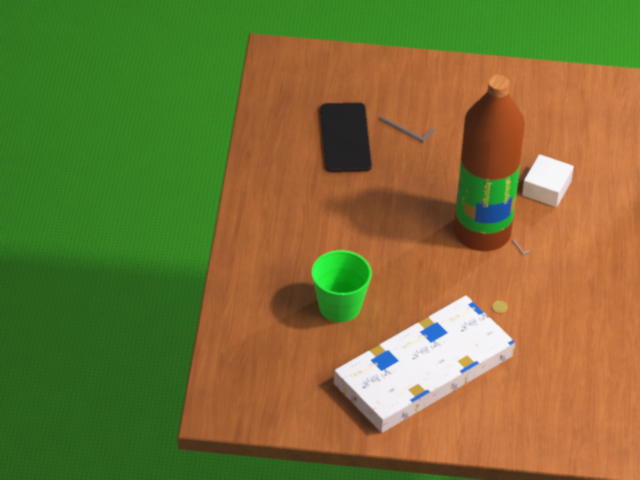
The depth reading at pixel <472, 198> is 383 centimetres.
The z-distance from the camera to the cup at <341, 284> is 383 centimetres.
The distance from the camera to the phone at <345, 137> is 405 centimetres.
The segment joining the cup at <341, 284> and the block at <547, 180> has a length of 38 centimetres.
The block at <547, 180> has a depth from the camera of 396 centimetres.
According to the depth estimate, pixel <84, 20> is 559 centimetres from the camera.
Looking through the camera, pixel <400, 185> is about 400 centimetres away.
